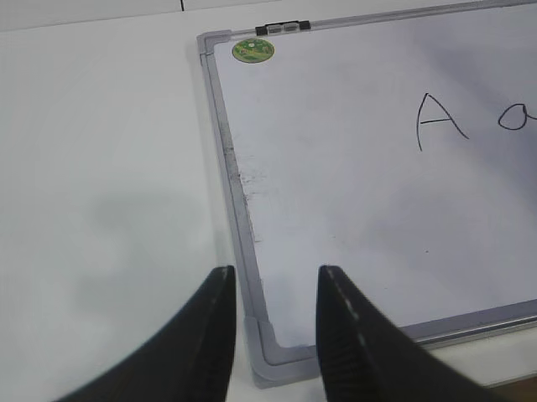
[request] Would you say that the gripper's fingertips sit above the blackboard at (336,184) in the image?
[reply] No.
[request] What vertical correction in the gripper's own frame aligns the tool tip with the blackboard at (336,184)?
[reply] Down by 65 millimetres.
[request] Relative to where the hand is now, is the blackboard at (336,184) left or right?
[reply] Right.
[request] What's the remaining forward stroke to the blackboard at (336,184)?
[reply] About 264 millimetres.
